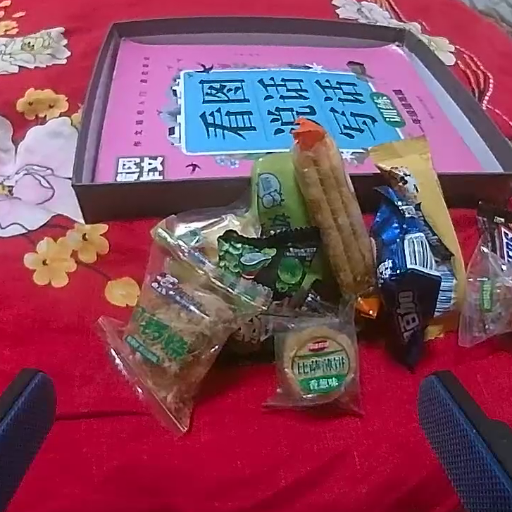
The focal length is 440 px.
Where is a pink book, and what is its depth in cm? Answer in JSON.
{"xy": [251, 97], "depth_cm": 33.0}
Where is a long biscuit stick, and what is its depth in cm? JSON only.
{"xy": [332, 217], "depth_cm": 20.0}
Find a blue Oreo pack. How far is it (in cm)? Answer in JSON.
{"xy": [413, 273], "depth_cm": 18.0}
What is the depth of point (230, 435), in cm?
18.3
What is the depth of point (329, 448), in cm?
18.2
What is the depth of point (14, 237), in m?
0.21
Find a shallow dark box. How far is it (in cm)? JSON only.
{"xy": [124, 196], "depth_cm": 22.7}
